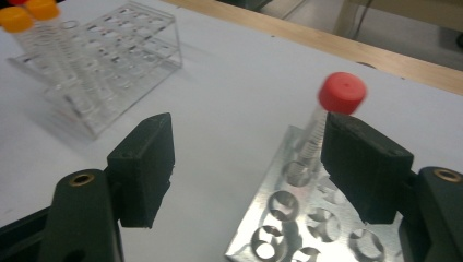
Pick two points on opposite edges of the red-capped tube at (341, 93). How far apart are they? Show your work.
True size ≈ 1.9 cm
Edges: (324, 82), (358, 104)
Size in pixels = √((358 - 324)² + (104 - 82)²) = 40 px
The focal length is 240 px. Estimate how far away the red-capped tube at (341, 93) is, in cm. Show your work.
Distance from the camera = focal length × true size / size in pixels = 240 × 1.9 / 40 = 11.4 cm
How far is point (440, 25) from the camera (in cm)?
118.4
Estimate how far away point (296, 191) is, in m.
0.143
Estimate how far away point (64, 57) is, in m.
0.220
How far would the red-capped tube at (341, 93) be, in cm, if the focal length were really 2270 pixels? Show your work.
Distance from the camera = focal length × true size / size in pixels = 2270 × 1.9 / 40 = 107.8 cm
